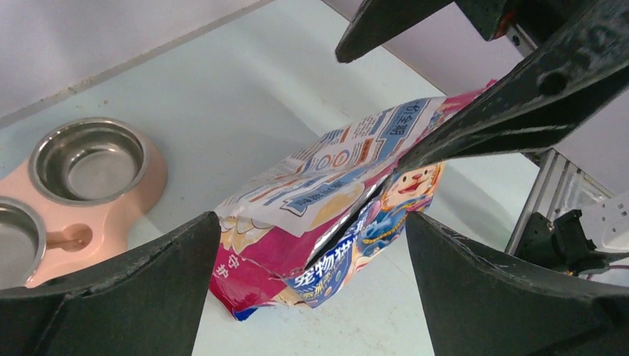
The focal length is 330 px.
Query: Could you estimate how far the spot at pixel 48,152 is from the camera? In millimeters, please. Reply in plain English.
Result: The depth is 419 mm.
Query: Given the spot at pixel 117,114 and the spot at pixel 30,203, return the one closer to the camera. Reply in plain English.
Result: The spot at pixel 30,203, I think.
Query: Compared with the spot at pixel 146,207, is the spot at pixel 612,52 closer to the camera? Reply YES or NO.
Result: YES
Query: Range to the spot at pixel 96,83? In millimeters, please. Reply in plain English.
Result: It's roughly 537 mm from the lens.
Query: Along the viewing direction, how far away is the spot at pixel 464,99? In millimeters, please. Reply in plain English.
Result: Roughly 312 mm.
